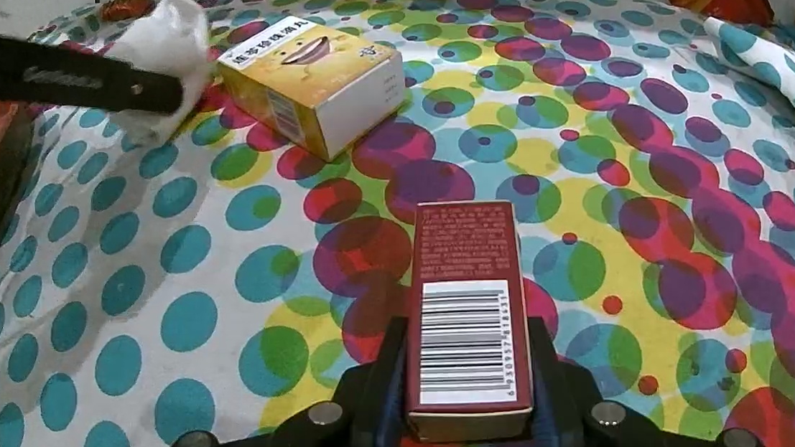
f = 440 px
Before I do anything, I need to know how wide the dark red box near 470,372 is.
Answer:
approximately 2.8 cm
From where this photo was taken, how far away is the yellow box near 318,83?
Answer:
approximately 16.8 cm
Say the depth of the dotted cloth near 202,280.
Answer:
approximately 14.3 cm
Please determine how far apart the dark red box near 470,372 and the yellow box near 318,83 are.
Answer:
approximately 13.0 cm
